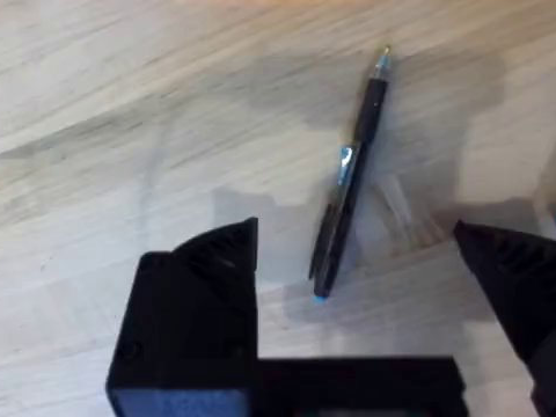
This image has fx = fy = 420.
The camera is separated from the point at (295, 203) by 0.25 m.
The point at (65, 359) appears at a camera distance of 0.28 m.
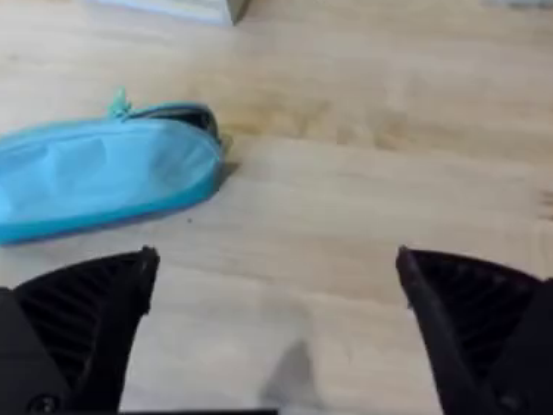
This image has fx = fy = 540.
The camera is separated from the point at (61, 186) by 0.43 m.
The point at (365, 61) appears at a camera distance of 0.51 m.
